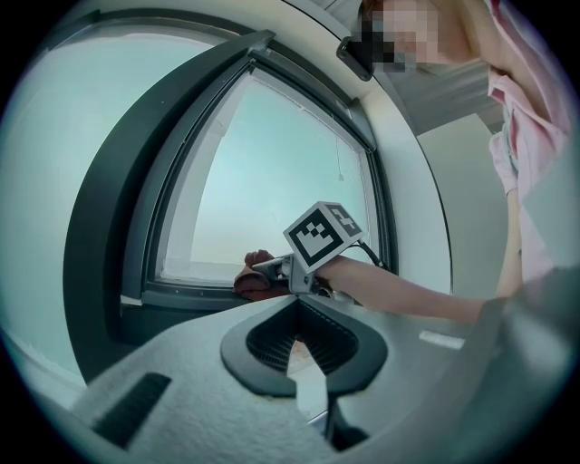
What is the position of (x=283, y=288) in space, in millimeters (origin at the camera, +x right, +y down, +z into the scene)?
(-16, 96, 213)

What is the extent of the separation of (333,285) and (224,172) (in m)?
0.322

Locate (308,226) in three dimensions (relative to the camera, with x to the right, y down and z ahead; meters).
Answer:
(0.019, -0.004, 0.165)

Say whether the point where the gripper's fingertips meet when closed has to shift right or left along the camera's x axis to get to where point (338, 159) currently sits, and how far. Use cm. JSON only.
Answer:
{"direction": "right", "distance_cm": 21.1}

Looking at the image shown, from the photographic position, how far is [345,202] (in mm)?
562

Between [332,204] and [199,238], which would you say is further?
[199,238]

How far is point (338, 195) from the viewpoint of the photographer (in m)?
0.536

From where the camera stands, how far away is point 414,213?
22.32 inches

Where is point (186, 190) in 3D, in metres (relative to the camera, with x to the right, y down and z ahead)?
(-0.218, -0.080, 0.233)

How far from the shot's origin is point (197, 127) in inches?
7.96

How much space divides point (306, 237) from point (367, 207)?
2.158 ft

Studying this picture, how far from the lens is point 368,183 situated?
0.696 metres

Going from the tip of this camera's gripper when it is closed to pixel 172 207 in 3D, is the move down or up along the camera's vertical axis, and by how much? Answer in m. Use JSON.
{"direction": "up", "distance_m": 0.094}

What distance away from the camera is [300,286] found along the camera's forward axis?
16.9 cm

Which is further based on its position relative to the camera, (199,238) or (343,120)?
(343,120)

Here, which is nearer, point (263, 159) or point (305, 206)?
point (263, 159)

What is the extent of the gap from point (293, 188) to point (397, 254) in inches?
23.77

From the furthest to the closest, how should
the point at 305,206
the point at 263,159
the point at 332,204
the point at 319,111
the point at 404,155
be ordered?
the point at 404,155, the point at 319,111, the point at 305,206, the point at 263,159, the point at 332,204

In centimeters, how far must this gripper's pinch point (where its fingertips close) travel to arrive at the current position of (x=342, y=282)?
8.3

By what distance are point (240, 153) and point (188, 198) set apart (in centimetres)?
17.4

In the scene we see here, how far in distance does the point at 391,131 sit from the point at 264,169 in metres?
0.946

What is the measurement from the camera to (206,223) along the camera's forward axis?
25.2 cm

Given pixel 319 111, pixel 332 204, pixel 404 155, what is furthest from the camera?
pixel 404 155

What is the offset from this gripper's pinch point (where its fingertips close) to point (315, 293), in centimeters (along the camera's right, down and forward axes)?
(2.4, 3.5, 6.8)

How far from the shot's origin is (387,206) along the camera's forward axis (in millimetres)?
638

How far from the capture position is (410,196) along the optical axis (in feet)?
1.940

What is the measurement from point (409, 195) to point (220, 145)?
0.862m
